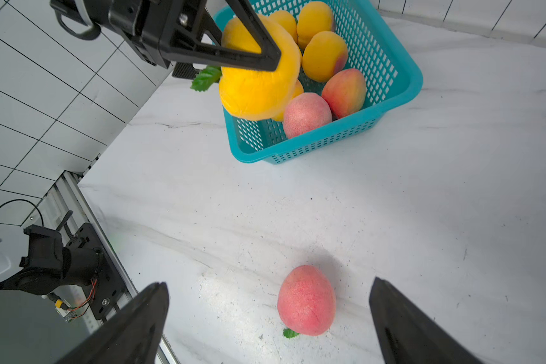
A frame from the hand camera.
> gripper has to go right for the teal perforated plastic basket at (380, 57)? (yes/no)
Yes.
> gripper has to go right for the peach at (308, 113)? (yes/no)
Yes.
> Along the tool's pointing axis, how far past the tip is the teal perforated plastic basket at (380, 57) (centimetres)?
29.3 cm.
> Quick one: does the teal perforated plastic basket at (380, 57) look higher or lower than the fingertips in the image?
Higher.
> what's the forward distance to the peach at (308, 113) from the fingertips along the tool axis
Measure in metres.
0.263 m.
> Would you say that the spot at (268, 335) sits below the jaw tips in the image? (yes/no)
Yes.
